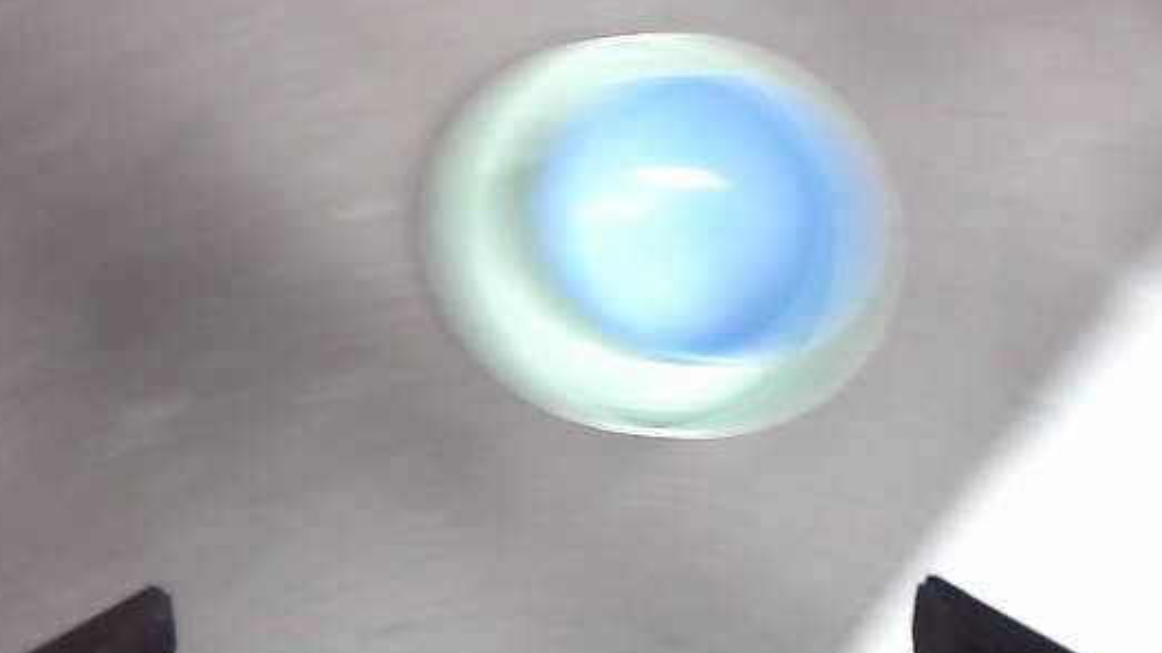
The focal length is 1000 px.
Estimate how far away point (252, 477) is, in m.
0.425
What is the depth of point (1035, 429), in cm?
49.0
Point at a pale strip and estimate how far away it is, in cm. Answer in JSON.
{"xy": [1017, 590], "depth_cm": 46.4}
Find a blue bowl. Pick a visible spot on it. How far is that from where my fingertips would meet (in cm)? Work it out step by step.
Where the fingertips would meet: at (556, 610), depth ≈ 12.3 cm
Blue bowl: at (689, 219), depth ≈ 48.7 cm
Forward = object depth - fingertip depth = 48.7 - 12.3 = 36.4 cm
Right of the fingertips ≈ 6.7 cm
Down from the fingertips ≈ -10.3 cm
Straight-line distance = √(forward² + right² + down²) = √(36.4² + 6.7² + (-10.3)²) = 38.4 cm
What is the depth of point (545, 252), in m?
0.472
